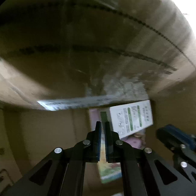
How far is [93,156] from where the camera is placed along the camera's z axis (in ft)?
0.221

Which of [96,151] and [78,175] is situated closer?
[78,175]

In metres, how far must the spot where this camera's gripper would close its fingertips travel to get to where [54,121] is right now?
0.099

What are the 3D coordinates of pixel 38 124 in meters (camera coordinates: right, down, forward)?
(-0.118, 0.050, 0.150)

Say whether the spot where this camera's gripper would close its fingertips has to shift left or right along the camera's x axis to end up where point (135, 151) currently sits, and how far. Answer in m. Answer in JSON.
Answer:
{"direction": "right", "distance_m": 0.024}

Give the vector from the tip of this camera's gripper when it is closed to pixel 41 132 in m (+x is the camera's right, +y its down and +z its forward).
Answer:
(-0.122, 0.027, 0.020)

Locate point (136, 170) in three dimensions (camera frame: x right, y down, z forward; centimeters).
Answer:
(2.4, 4.8, 4.3)

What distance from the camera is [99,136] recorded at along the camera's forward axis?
91 mm

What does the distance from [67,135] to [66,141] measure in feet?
0.044

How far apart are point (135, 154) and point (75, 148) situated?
0.052 meters

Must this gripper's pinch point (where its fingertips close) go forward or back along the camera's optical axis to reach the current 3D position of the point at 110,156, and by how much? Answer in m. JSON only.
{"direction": "back", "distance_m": 0.063}

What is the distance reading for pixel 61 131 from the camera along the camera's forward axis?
0.163 meters

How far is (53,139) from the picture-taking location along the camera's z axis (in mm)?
155

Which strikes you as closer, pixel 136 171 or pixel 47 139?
pixel 136 171

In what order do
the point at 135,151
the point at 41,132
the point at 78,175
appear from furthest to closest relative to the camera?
1. the point at 41,132
2. the point at 135,151
3. the point at 78,175

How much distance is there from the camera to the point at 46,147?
14.7cm

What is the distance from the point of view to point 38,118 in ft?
0.499

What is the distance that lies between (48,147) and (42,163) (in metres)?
0.125

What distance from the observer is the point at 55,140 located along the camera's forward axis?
15.6cm

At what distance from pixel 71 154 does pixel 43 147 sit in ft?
0.422

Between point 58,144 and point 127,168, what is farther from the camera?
point 58,144

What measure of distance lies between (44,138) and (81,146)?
123mm

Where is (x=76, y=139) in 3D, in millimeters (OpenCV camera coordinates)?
(-43, 82, 169)

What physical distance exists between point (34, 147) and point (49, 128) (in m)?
0.057

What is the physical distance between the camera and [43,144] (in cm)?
14.6

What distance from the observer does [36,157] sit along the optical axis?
0.132 m

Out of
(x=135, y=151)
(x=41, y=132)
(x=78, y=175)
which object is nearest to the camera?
(x=78, y=175)
